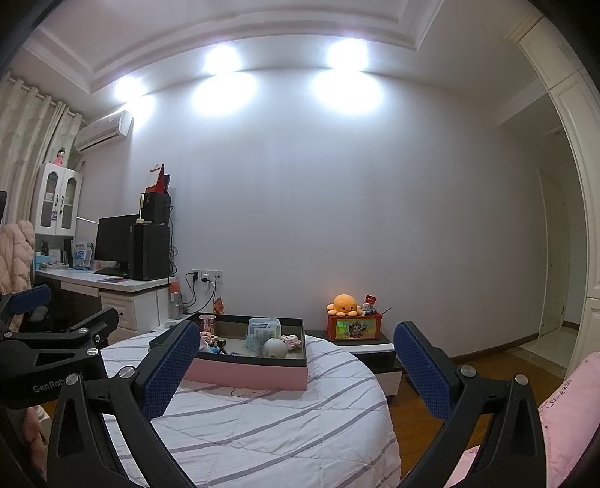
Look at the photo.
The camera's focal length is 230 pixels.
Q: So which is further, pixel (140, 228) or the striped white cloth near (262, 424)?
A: Probably pixel (140, 228).
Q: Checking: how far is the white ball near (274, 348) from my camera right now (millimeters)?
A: It's about 358 millimeters away.
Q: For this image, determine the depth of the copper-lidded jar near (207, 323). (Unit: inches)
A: I'd say 20.2 inches.
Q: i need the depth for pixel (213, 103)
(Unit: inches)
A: Around 60.7 inches.
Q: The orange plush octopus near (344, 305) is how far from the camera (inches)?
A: The orange plush octopus near (344, 305) sits about 52.9 inches away.
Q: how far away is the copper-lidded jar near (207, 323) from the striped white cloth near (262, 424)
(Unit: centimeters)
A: Estimated: 33.0 centimeters.
